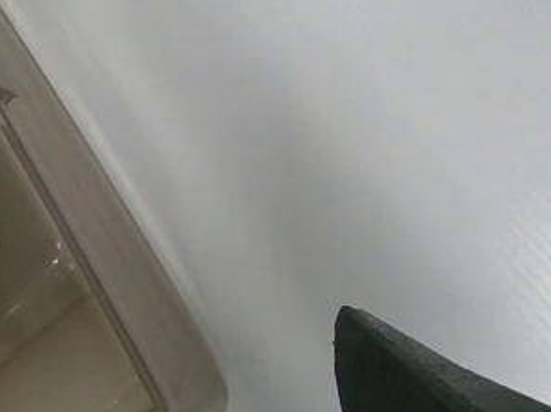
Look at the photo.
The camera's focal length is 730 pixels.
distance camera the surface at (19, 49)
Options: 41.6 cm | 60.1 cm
41.6 cm
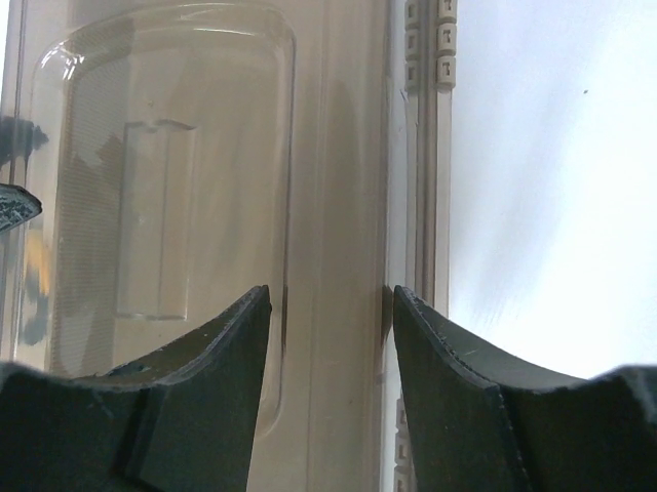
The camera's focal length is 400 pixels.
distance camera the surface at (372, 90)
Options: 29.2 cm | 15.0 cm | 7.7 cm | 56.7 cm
15.0 cm
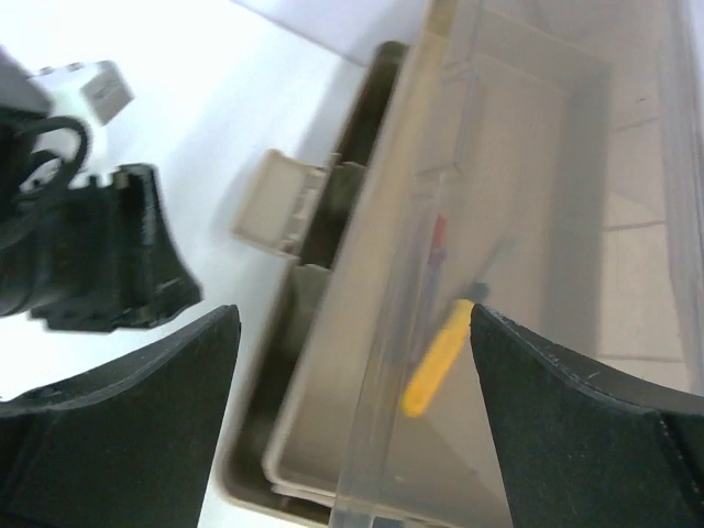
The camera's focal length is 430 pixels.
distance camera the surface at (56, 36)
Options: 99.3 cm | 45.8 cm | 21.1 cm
45.8 cm
